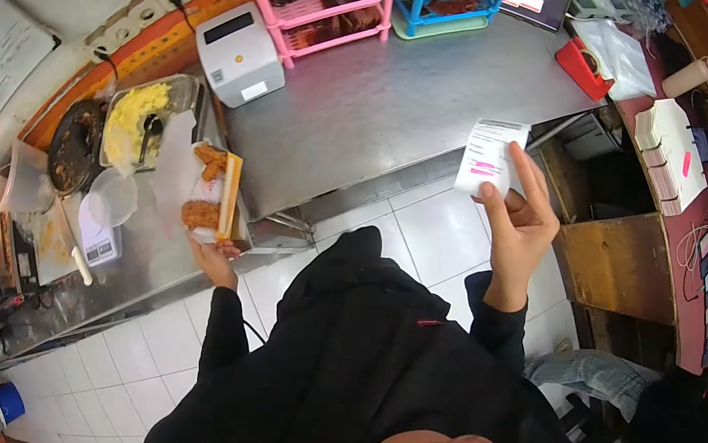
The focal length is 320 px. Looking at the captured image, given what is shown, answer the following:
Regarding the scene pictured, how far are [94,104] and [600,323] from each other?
2.350 metres

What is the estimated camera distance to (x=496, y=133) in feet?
0.909

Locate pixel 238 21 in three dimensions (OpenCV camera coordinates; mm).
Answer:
(-285, -492, 623)

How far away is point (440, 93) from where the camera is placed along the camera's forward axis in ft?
2.527

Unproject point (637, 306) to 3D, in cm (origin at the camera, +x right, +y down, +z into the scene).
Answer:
(113.0, 33.2, 83.6)

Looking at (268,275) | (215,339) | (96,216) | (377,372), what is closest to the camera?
(377,372)

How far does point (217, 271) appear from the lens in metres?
0.544

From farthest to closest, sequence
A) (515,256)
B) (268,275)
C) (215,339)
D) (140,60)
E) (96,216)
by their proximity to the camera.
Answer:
(268,275)
(140,60)
(96,216)
(215,339)
(515,256)

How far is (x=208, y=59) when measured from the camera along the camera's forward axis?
613 millimetres

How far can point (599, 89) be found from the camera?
2.308ft

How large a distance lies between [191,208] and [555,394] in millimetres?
2151

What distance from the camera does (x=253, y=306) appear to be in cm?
148.8

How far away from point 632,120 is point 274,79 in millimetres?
1133

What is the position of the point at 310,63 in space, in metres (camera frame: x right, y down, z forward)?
(-0.124, -0.443, 0.805)

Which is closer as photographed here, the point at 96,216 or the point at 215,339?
the point at 215,339

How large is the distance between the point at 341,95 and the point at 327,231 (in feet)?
2.708

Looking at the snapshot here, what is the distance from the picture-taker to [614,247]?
94.3 centimetres

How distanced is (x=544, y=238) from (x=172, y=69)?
1047mm

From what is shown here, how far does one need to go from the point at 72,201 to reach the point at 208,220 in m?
0.577

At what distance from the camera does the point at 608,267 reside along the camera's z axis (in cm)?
100.4

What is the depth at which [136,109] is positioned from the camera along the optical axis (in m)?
0.665

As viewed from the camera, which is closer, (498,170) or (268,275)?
(498,170)
